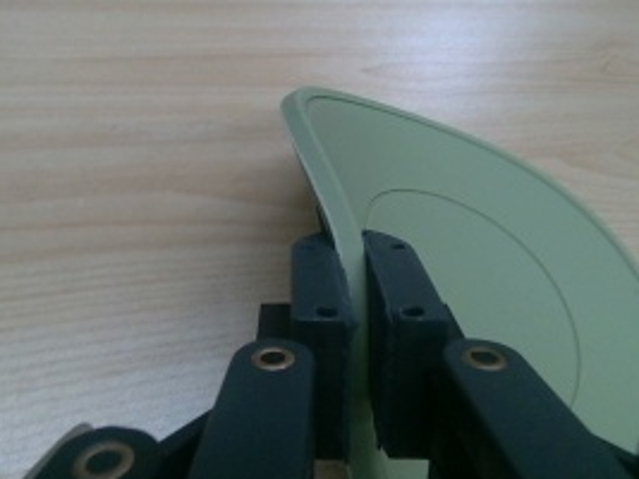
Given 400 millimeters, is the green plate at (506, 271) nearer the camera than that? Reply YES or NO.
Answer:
YES
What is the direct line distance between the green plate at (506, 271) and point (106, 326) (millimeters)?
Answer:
124
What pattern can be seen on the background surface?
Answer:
It has a light wood-grain pattern with streaks running across it.
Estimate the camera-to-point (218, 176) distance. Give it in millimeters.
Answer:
181
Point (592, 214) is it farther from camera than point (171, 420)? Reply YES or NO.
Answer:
YES
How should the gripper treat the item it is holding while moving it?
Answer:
Keep a firm but gentle grip on the rim and move it slowly so it doesn't slip or swing.
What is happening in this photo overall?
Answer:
A dark gripper is pinching the rim of a pale green, plate-like object between its two jaws. Behind it is a light surface with a wood-grain look.
